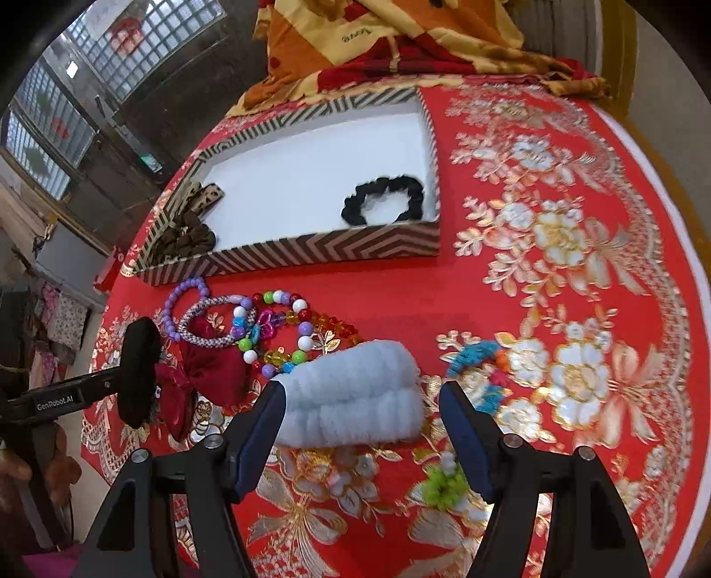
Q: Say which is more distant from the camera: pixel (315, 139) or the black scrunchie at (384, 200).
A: Pixel (315, 139).
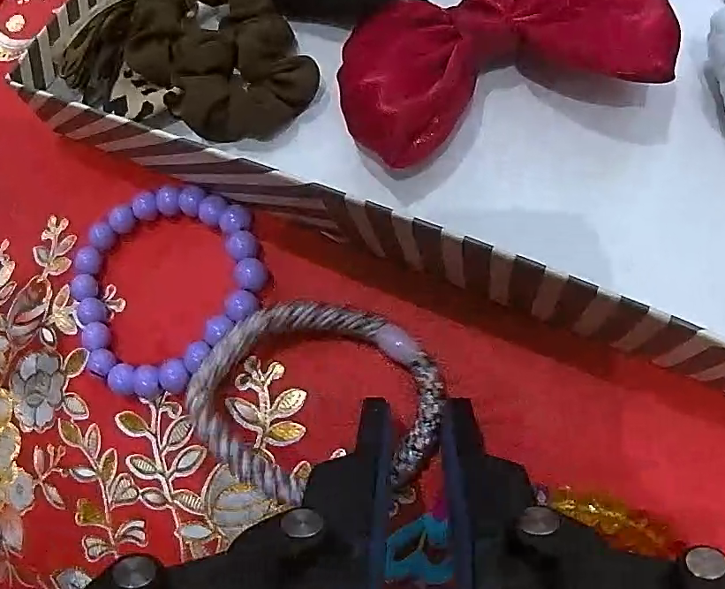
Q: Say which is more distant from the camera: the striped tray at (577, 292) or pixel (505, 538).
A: The striped tray at (577, 292).
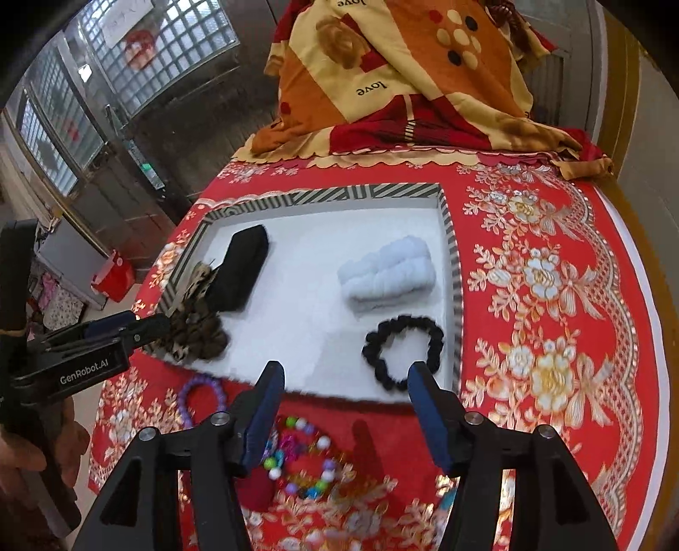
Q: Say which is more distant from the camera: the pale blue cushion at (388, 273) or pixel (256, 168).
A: Pixel (256, 168).
